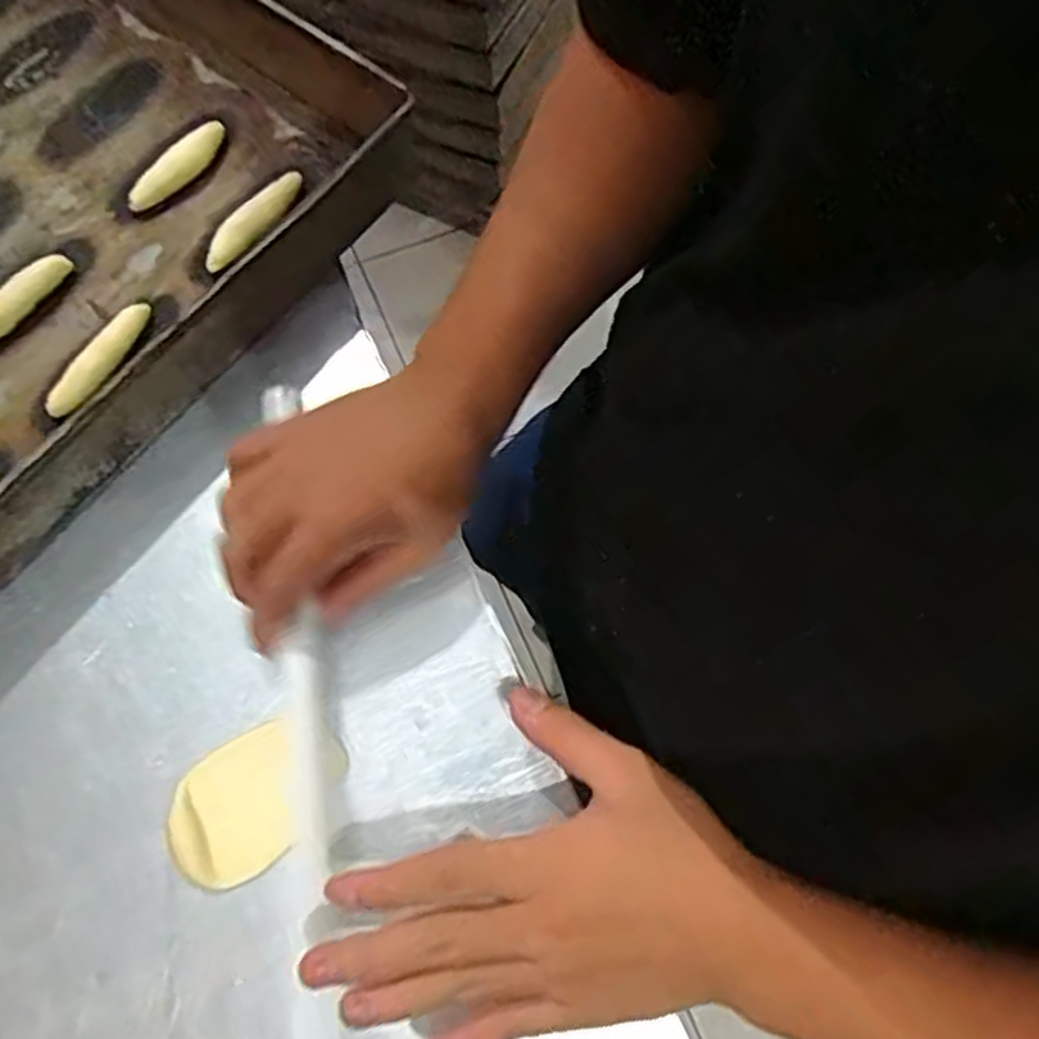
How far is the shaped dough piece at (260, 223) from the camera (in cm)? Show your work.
Edge pixels: (204, 264), (303, 177)
Physical span ≈ 7.2 cm
Span in the image = √((303 − 204)² + (264 − 177)²) = 132 px
Focal length ≈ 880 px
Depth = focal length × physical span / span in the image = 880 × 7.2 / 132 = 48.0 cm
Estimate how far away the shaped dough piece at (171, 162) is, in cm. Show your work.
Edge pixels: (127, 205), (226, 128)
Physical span ≈ 7.1 cm
Span in the image = √((226 − 127)² + (205 − 128)²) = 125 px
Depth = focal length × physical span / span in the image = 880 × 7.1 / 125 = 50.0 cm
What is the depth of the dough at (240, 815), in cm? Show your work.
Edge pixels: (235, 737), (234, 888)
Physical span ≈ 6.6 cm
Span in the image = √((235 − 234)² + (888 − 737)²) = 151 px
Depth = focal length × physical span / span in the image = 880 × 6.6 / 151 = 38.5 cm
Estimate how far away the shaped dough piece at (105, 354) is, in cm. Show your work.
Edge pixels: (150, 304), (48, 416)
Physical span ≈ 7.7 cm
Span in the image = √((150 − 48)² + (416 − 304)²) = 151 px
Depth = focal length × physical span / span in the image = 880 × 7.7 / 151 = 44.9 cm
